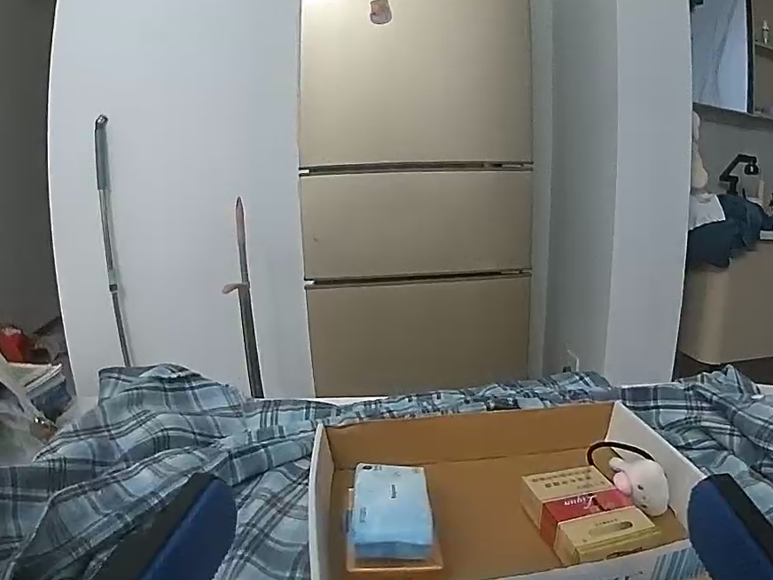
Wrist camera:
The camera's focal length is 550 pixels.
depth to the blue tissue pack seen at [392, 523] (cm): 26.4
the blue tissue pack seen at [392, 523] grasp width (cm): 4.3
measured distance the cardboard box seen at [475, 527] to the blue tissue pack seen at [392, 523] (cm): 8.9
